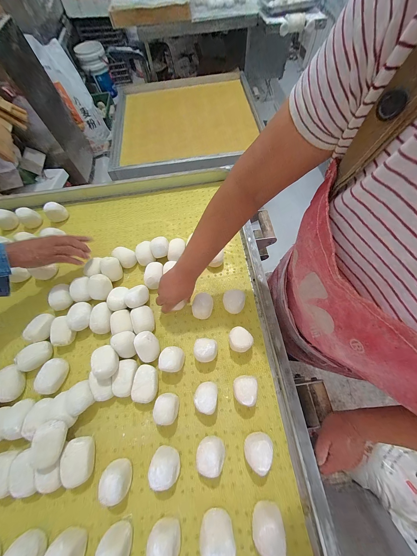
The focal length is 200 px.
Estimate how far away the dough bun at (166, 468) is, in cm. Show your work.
Opposite edges: (168, 445), (160, 492)
True span ≈ 9.2 cm
Span in the image = √((168 - 160)² + (492 - 445)²) = 48 px
Distance from the camera = focal length · true span / span in the image = 200 · 9.2 / 48 = 38.3 cm
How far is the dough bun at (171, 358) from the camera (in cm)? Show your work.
Opposite edges: (171, 346), (171, 373)
True span ≈ 6.4 cm
Span in the image = 373 - 346 = 27 px
Distance from the camera = focal length · true span / span in the image = 200 · 6.4 / 27 = 47.4 cm
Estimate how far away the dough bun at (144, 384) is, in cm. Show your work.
Opposite edges: (149, 364), (141, 404)
True span ≈ 9.1 cm
Span in the image = √((149 - 141)² + (404 - 364)²) = 41 px
Distance from the camera = focal length · true span / span in the image = 200 · 9.1 / 41 = 44.4 cm
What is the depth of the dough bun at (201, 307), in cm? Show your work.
Opposite edges: (202, 292), (202, 320)
True span ≈ 7.1 cm
Span in the image = 320 - 292 = 28 px
Distance from the camera = focal length · true span / span in the image = 200 · 7.1 / 28 = 50.7 cm
